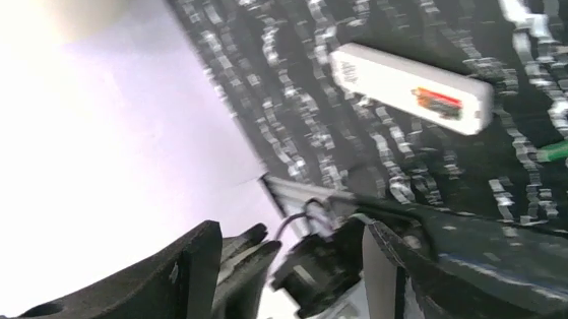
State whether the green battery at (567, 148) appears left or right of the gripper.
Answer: Right
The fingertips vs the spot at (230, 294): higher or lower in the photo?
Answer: Higher
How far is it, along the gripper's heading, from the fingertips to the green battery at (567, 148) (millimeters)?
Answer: 118 mm
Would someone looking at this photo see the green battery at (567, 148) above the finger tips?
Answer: Yes
